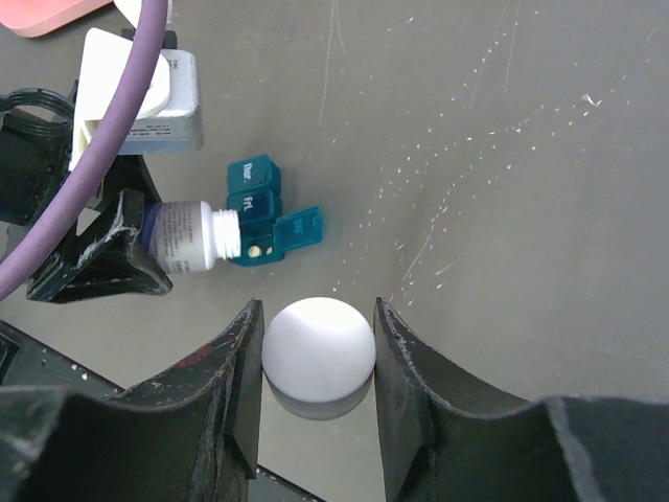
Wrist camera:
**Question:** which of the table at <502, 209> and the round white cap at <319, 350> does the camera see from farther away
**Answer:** The table.

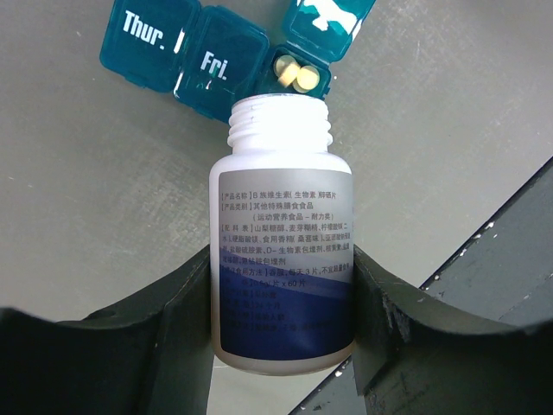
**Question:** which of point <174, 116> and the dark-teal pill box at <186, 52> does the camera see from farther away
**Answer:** Point <174, 116>.

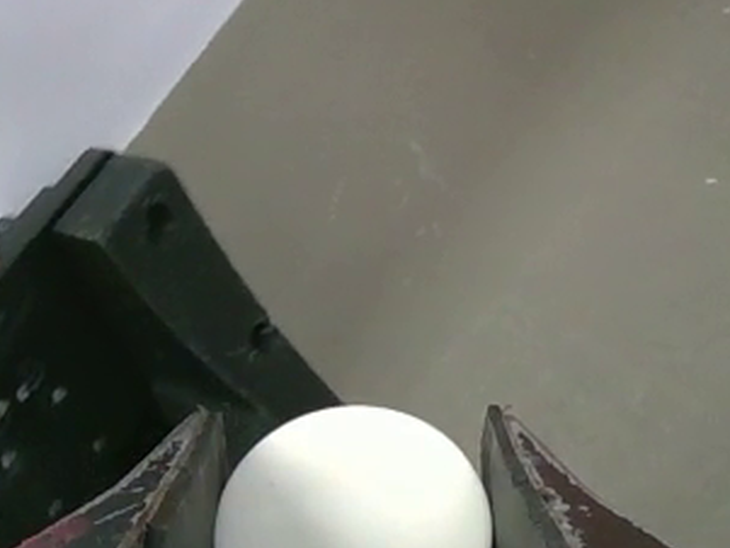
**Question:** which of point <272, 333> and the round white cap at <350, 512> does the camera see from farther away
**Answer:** Point <272, 333>.

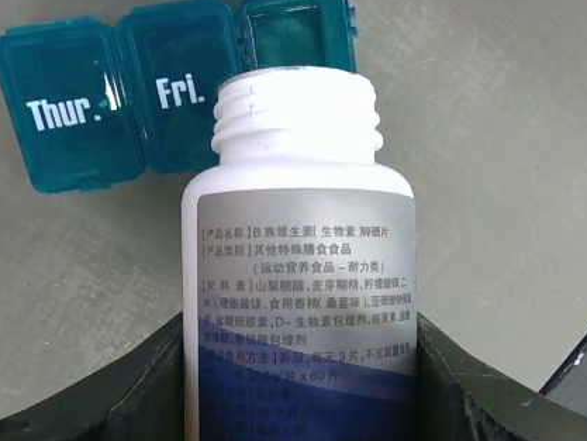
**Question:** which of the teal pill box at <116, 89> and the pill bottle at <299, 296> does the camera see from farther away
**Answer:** The teal pill box.

